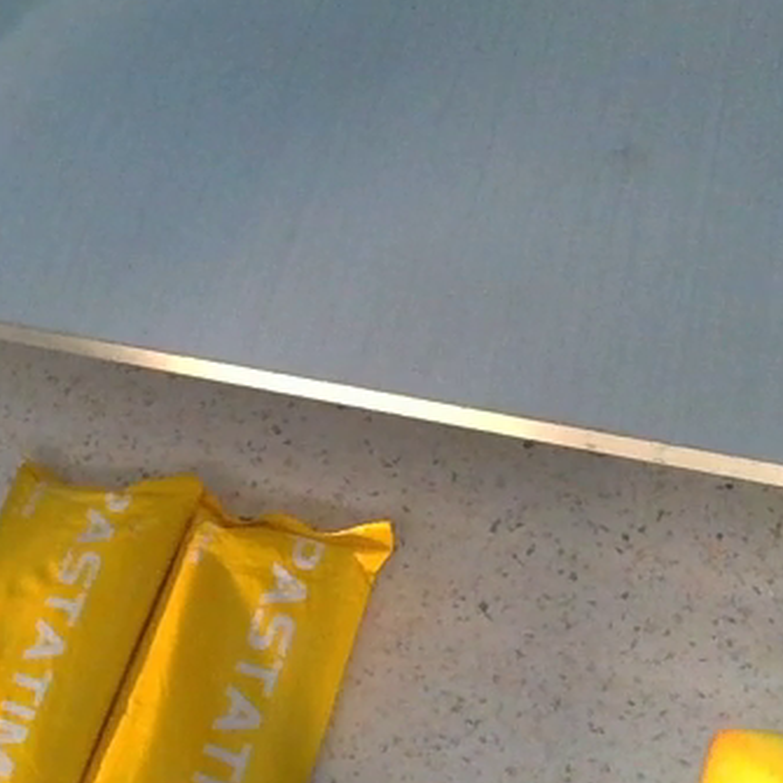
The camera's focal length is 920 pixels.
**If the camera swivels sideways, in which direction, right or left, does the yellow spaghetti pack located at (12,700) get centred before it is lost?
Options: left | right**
left

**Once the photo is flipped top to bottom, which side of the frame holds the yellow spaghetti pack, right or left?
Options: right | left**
left

